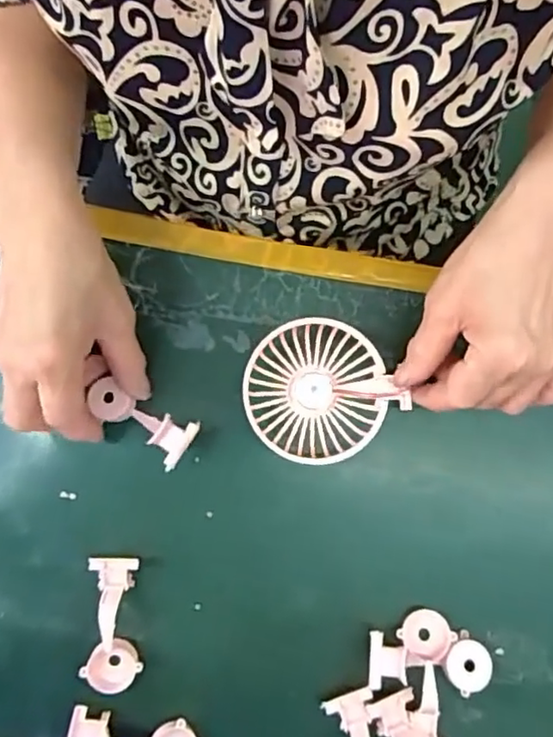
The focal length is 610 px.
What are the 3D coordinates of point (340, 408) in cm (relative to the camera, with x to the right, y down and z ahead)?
(4.2, 2.5, 40.1)

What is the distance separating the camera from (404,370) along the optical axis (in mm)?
378

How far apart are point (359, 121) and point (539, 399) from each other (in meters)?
0.20

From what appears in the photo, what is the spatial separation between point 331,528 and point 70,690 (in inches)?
7.12

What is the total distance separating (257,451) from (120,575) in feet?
0.36

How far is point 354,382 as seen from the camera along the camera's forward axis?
0.40 m

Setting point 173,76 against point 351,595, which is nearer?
point 173,76

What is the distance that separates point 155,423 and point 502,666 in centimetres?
27.0

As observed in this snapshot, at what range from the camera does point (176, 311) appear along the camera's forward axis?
0.42m

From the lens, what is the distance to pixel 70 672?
0.39 m

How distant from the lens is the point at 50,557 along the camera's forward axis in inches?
15.77

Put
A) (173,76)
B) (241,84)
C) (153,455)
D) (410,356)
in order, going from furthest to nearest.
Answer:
(153,455), (410,356), (173,76), (241,84)

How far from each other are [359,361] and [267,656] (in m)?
0.19

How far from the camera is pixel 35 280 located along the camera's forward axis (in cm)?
33.4

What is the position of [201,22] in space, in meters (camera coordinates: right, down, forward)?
(-0.035, -0.164, 0.277)

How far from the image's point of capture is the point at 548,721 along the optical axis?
0.39m

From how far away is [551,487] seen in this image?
0.43m

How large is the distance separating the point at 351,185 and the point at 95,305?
0.537ft

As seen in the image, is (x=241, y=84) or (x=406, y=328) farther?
(x=406, y=328)

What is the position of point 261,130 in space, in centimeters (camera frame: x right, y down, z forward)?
(-0.8, -12.5, 31.0)

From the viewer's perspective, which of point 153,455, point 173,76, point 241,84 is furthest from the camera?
point 153,455

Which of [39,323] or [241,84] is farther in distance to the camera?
[39,323]

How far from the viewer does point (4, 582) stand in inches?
15.76
